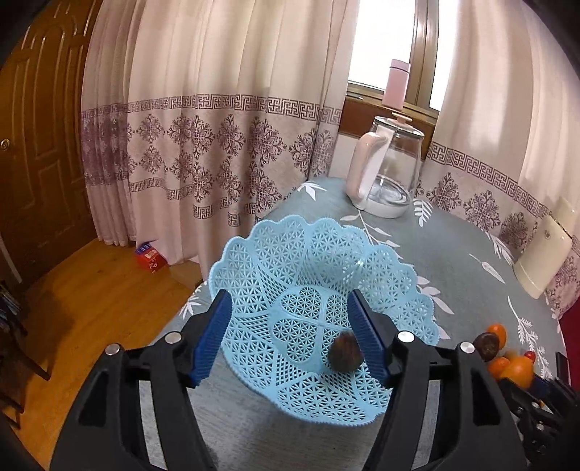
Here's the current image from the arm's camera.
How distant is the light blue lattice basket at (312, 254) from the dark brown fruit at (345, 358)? approximately 130 mm
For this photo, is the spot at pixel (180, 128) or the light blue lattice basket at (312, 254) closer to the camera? the light blue lattice basket at (312, 254)
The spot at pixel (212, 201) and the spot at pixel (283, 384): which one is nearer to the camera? the spot at pixel (283, 384)
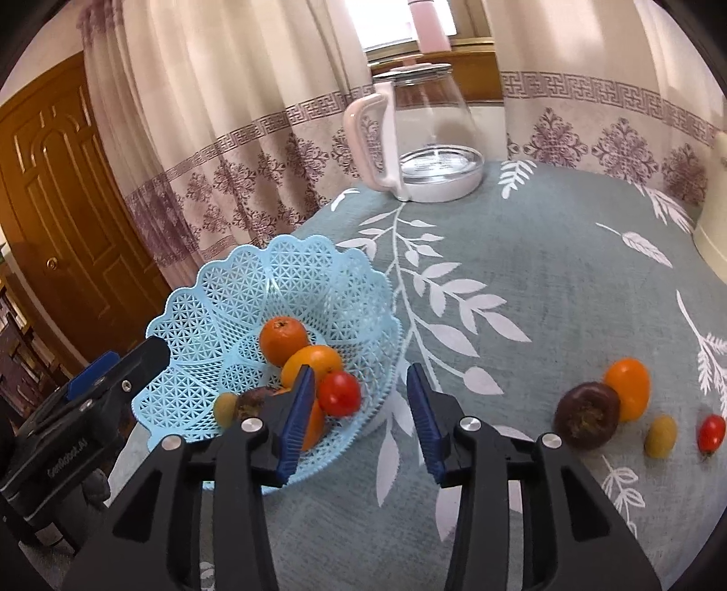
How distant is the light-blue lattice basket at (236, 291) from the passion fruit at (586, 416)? approximately 298 mm
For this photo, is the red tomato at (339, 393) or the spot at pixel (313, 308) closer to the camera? the red tomato at (339, 393)
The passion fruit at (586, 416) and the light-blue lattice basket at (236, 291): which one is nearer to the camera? the passion fruit
